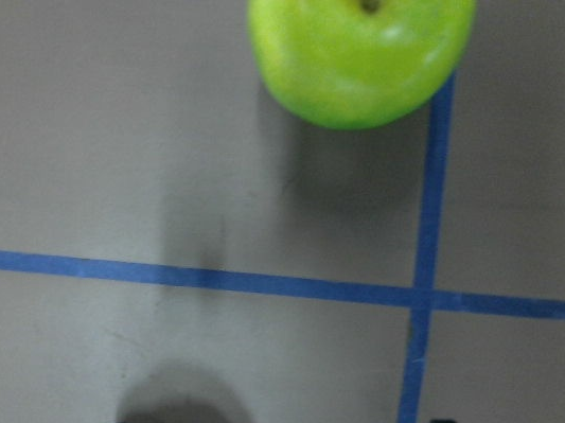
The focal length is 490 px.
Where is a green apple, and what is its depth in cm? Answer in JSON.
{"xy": [351, 64], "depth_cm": 16.7}
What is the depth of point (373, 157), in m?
0.232
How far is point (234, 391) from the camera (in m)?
0.254
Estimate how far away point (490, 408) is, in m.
0.250
